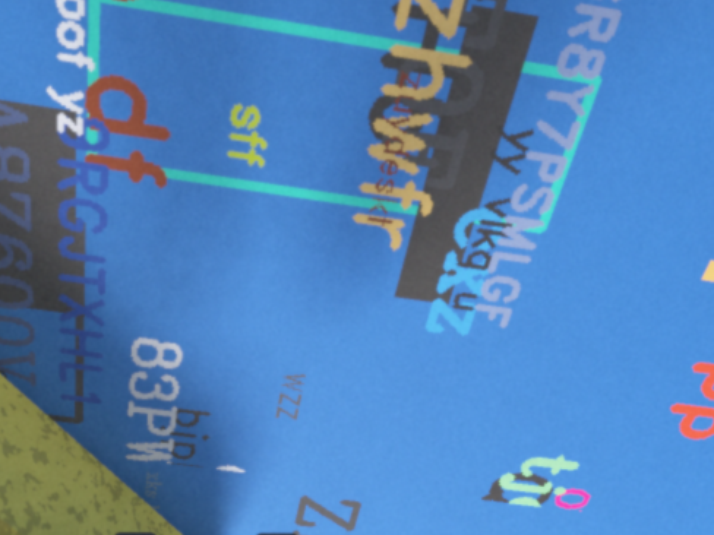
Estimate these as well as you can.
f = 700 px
Input: Compute the depth of pixel <204, 325> in camera coordinates. I need it in cm. Digits only.
Output: 12
Input: what is distance of pixel <72, 41> to the camera
I need it in cm. Digits only.
Output: 10
Input: Which one is farther, camera-wise: pixel <173, 426> or pixel <504, 85>?
Output: pixel <173, 426>
Input: Is pixel <561, 345> more distant from the camera than 20 cm?
Output: No.
Input: I'd like to know the distance between pixel <504, 85> and pixel <561, 345>. I need it in cm. Digits only.
Output: 5
Input: How far away does pixel <414, 336> sit from the point where this was shot (cm)? Digits only.
Output: 13
Input: What depth does the camera see pixel <5, 369> at (cm)? Digits only.
Output: 13
Input: How far does pixel <414, 336> sit from pixel <5, 369> (cm)? Digits only.
Output: 8
